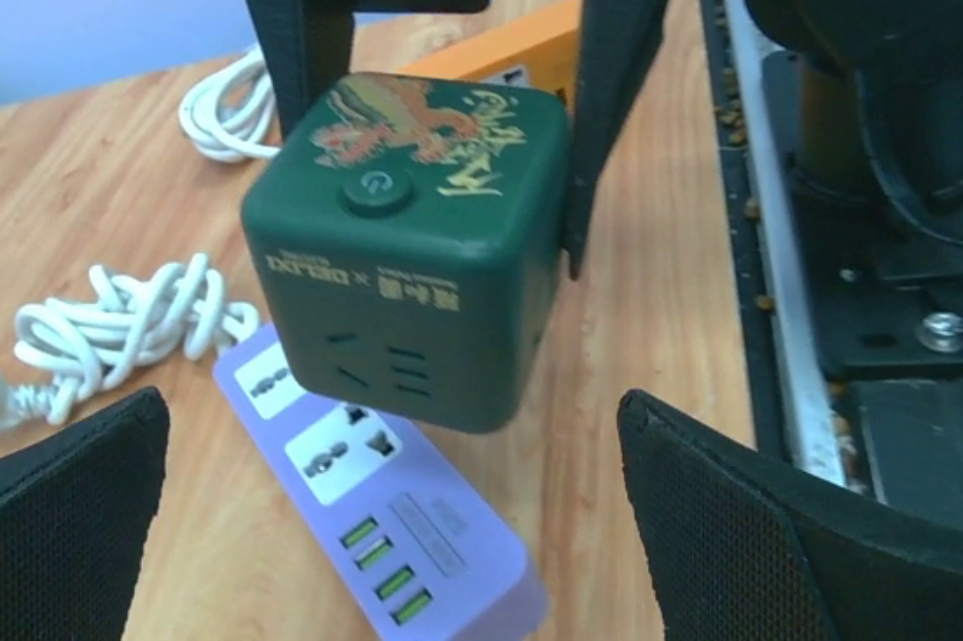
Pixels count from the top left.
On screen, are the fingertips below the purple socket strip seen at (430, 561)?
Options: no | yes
no
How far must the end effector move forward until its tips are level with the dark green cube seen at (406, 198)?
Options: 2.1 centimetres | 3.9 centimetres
2.1 centimetres
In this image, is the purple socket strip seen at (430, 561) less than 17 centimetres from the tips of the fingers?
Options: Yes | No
Yes
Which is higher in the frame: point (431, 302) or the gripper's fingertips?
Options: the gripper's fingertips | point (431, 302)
point (431, 302)
